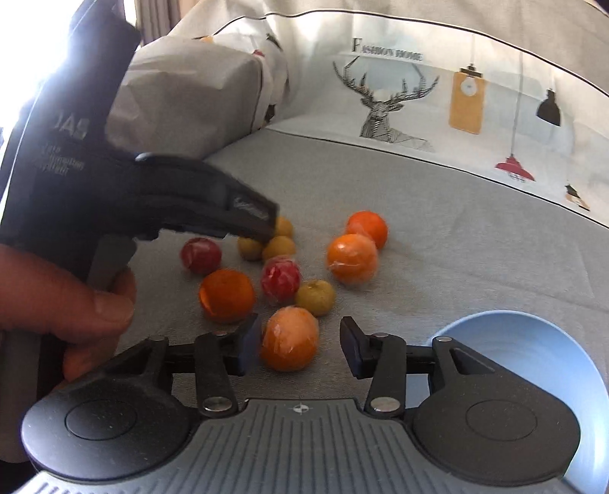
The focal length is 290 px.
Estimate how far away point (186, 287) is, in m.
0.21
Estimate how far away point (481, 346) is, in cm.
15.9
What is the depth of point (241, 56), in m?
0.32
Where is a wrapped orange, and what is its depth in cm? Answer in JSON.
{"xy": [290, 338], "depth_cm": 15.9}
